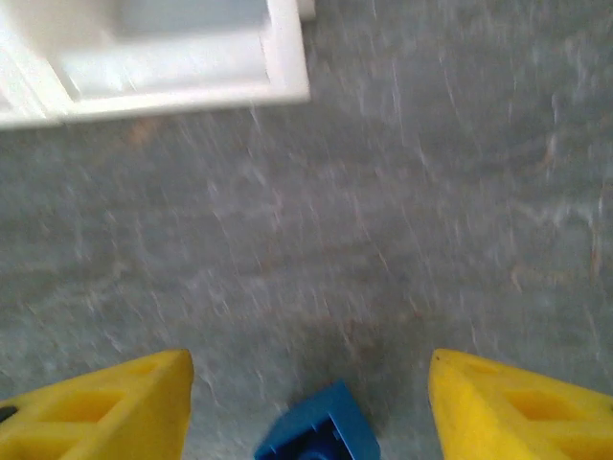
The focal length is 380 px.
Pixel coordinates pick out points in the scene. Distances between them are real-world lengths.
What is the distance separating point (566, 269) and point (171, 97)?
18.0cm

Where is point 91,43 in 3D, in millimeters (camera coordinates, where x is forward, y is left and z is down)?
(184, 108, -91)

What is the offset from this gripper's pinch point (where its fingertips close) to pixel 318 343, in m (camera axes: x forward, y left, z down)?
(0.074, -0.003, 0.017)

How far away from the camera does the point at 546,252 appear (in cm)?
15.6

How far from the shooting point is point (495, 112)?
0.17 metres

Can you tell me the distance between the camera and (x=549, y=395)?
0.07 m

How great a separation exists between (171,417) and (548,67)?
0.19m

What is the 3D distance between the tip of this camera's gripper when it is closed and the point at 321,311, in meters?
0.08

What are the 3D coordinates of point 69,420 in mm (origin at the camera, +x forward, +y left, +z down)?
(67, 44, 35)

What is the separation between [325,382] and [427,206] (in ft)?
0.30

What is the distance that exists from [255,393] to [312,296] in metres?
0.05

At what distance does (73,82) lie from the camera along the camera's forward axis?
0.16 metres

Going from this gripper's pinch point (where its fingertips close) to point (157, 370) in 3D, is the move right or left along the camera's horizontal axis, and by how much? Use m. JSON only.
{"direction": "left", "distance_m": 0.032}

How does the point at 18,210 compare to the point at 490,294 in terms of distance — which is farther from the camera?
the point at 18,210

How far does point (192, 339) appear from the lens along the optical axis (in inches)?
7.02

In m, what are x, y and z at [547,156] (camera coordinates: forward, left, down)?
(0.160, -0.102, -0.030)

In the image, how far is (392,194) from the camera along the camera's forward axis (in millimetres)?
170

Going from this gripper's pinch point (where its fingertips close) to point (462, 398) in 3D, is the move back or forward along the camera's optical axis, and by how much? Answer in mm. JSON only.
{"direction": "back", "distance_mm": 18}

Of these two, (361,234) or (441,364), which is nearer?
(441,364)

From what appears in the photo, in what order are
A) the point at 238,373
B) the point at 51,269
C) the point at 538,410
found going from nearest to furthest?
the point at 538,410 < the point at 238,373 < the point at 51,269

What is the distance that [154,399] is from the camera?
7.2 cm

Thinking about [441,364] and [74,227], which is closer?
[441,364]

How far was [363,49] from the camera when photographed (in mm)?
180

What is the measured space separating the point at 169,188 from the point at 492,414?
0.17 meters

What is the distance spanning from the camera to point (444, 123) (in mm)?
169

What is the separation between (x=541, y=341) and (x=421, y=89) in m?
0.12

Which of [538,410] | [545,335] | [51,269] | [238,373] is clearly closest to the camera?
[538,410]
